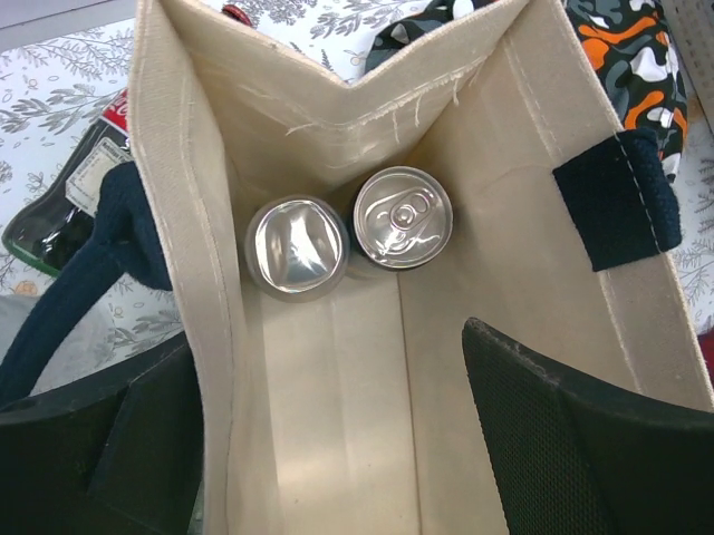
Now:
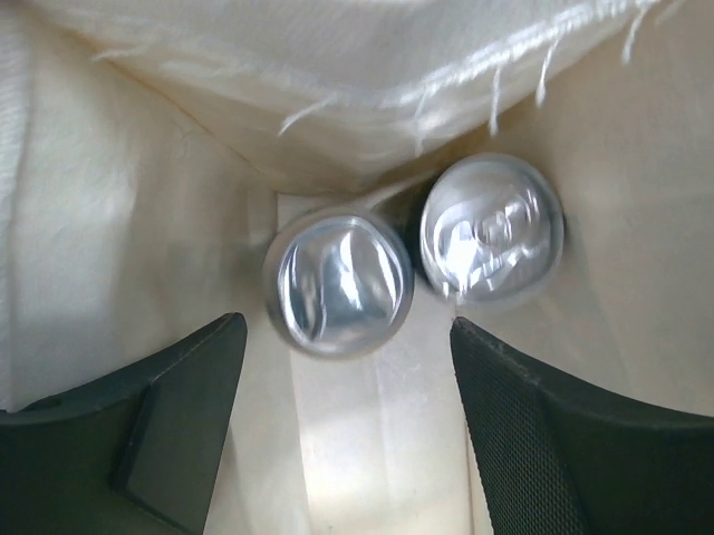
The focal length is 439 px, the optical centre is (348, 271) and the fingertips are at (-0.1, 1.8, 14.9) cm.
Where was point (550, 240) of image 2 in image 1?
[445, 223]
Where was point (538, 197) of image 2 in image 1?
[434, 195]
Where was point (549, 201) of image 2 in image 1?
[442, 198]
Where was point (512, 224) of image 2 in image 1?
[416, 211]
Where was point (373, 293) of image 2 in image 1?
[320, 252]
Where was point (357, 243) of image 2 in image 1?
[311, 216]
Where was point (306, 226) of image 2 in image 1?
[276, 204]
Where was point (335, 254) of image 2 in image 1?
[296, 223]
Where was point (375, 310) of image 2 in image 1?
[322, 264]
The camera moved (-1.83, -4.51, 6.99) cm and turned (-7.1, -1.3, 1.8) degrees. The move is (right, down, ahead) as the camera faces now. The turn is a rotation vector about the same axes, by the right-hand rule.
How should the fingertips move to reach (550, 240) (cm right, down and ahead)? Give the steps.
Match in image 1: (445, 223)
Lens distortion: small
Corrected for the turn = (445, 223) rotated by (7.1, 1.3, -1.8) degrees = (455, 163)
Disparity in x = 455 - 550 = -95 px
Pixels from centre = 455 - 348 = 107 px
Depth = (focal length · move right - pixels from centre · move ahead) / disparity = (439 · (-1.83) - 107 · 6.99) / (-95) = (-803.37 - 747.93) / (-95) = -1551.3 / (-95) = 16.3 cm
Right of the camera = (x - centre x) · depth / focal length = (550 - 348) · 16.3 / 439 = 7.5 cm
Down from the camera = (y - centre y) · depth / focal length = (240 - 271) · 16.3 / 439 = -1.2 cm
From the fingertips = (right, down, depth) - fingertips = (7.5, -1.2, 16.3) - (-0.1, 1.8, 14.9) = (7.6, -3.0, 1.4) cm
Would the fingertips close on that exact spot? no
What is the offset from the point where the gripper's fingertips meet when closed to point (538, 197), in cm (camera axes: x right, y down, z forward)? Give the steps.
Match in image 1: (434, 195)
Lens distortion: small
Corrected for the turn = (434, 195) rotated by (7.1, 1.3, -1.8) degrees = (444, 134)
Disparity in x = 444 - 538 = -94 px
Pixels from centre = 444 - 348 = 96 px
Depth = (focal length · move right - pixels from centre · move ahead) / disparity = (439 · (-1.83) - 96 · 6.99) / (-94) = (-803.37 - 671.04) / (-94) = -1474.41 / (-94) = 15.7 cm
Right of the camera = (x - centre x) · depth / focal length = (538 - 348) · 15.7 / 439 = 6.8 cm
Down from the camera = (y - centre y) · depth / focal length = (197 - 271) · 15.7 / 439 = -2.6 cm
From the fingertips = (right, down, depth) - fingertips = (6.8, -2.6, 15.7) - (-0.1, 1.8, 14.9) = (6.9, -4.4, 0.8) cm
Would the fingertips close on that exact spot? no
